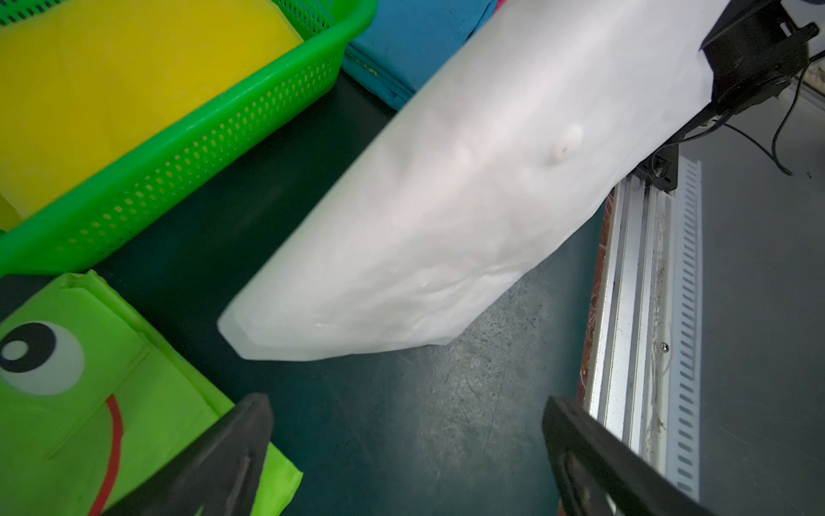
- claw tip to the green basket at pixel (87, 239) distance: 23.8 centimeters
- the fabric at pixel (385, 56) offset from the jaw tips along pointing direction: 30.7 centimeters
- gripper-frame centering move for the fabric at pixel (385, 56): 2.6 centimeters left; 12.4 centimeters up
